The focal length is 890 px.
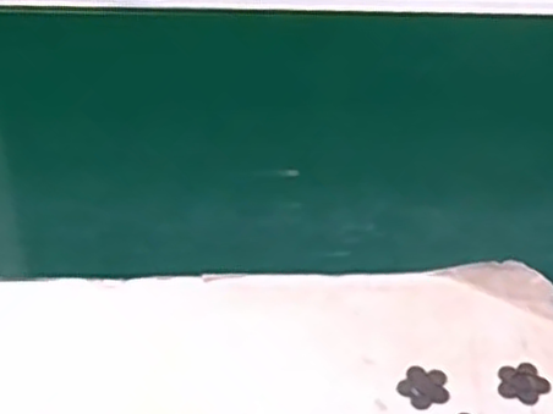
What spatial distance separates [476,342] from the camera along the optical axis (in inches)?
19.12

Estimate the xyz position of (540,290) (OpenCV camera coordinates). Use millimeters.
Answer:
(152, 48, 506)

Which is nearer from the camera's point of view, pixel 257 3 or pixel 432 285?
pixel 432 285

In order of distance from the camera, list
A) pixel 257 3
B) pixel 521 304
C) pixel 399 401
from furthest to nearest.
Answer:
pixel 257 3, pixel 521 304, pixel 399 401

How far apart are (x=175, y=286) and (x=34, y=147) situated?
573 mm

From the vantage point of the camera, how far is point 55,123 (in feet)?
3.315

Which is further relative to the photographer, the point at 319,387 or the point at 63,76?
the point at 63,76

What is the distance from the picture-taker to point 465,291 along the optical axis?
51.6 cm

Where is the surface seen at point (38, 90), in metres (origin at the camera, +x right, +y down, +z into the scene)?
(-0.258, -0.126, 0.982)

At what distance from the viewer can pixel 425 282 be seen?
20.65 inches

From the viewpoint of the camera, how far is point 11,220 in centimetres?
112.9

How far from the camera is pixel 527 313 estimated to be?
1.636ft

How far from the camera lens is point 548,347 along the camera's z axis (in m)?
0.479

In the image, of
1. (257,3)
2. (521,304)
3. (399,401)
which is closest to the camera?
(399,401)

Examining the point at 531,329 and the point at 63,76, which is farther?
the point at 63,76

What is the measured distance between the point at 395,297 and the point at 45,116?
607 mm

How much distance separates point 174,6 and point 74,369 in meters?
0.496

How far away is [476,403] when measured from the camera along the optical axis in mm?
454

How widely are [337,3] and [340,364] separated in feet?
1.659

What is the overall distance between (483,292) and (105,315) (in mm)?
216

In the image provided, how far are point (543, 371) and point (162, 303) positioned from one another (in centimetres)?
21.3

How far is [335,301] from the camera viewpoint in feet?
1.693

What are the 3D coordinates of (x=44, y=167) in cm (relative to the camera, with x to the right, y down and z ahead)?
(-26.9, -4.6, 105.4)
